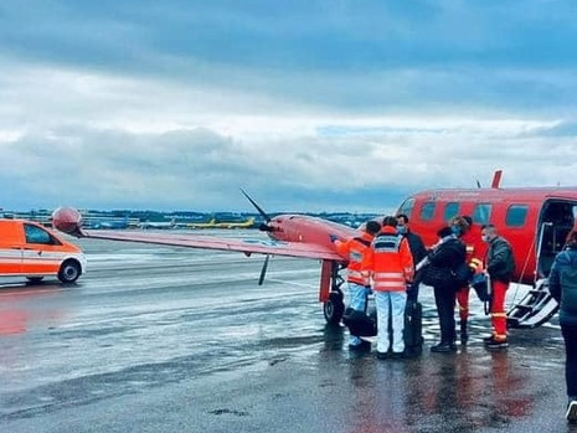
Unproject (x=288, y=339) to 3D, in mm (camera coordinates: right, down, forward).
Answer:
(9, 2099, 12409)

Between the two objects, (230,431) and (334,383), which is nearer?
(230,431)

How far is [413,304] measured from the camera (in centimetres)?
1135

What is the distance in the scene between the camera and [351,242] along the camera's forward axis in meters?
11.5

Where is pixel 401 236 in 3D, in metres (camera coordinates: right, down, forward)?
(1.70, 0.30, 10.84)

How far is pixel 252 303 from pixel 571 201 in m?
8.22

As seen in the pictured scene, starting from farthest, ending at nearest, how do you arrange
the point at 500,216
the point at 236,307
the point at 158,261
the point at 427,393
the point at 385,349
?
the point at 158,261
the point at 236,307
the point at 500,216
the point at 385,349
the point at 427,393

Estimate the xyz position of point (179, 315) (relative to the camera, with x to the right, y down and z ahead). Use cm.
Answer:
(-229, 210, 1557)

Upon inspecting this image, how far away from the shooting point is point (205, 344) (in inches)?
467

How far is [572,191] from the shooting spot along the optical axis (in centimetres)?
1359

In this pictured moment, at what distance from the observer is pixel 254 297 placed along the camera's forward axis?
1973 cm

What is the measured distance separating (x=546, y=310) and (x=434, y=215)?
323 cm

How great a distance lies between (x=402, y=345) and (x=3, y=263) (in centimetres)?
1505

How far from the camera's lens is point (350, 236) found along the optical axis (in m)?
16.1

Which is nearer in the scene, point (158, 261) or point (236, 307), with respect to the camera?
point (236, 307)

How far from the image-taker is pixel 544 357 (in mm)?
10606

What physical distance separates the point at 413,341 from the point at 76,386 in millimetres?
4999

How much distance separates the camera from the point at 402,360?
34.2 ft

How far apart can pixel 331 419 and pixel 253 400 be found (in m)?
1.17

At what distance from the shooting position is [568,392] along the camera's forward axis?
698 cm

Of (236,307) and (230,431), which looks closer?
(230,431)

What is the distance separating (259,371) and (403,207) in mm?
8595

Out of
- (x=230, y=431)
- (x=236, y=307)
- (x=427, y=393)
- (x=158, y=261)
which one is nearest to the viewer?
(x=230, y=431)
